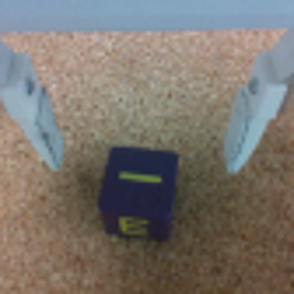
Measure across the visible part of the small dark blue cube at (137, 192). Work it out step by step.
True size ≈ 3.3 cm
Edges: (104, 189), (173, 196)
Apparent size = √((173 - 104)² + (196 - 189)²) = 69 px
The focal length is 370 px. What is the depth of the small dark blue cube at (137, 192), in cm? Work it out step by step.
Depth = focal length × true size / apparent size = 370 × 3.3 / 69 = 17.7 cm
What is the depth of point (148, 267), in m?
0.190
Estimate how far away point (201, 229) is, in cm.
20.0
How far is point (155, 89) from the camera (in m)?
0.250
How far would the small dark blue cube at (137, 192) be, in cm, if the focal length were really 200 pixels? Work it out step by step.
Depth = focal length × true size / apparent size = 200 × 3.3 / 69 = 9.6 cm
